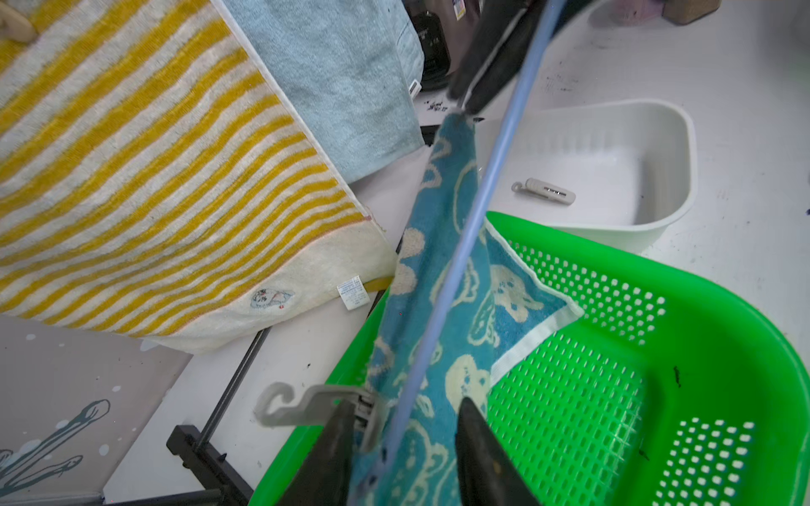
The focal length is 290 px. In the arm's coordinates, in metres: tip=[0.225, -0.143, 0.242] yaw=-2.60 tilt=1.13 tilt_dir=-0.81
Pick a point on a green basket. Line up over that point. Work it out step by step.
Green basket: pixel (654, 408)
Going straight down, the gripper lands at: (510, 442)
Error right in the image ≈ 0.119 m
Error up in the image ≈ 0.019 m
Image right, in the arm's axes = (cos(yaw), sin(yaw)) = (cos(-2.60), sin(-2.60)) = (-0.857, -0.516)
Image up, in the arm's axes = (-sin(yaw), cos(yaw)) = (0.516, -0.857)
Move = error right × image right + error up × image up = 0.119 × (-0.857, -0.516) + 0.019 × (0.516, -0.857) = (-0.092, -0.078) m
Target = tip + move = (0.225, -0.143) + (-0.092, -0.078) = (0.133, -0.221) m
Length of the move = √((-0.092)² + (-0.078)²) = 0.121 m
Lined up already (within 0.02 m)? 0.121 ≥ 0.02, so no
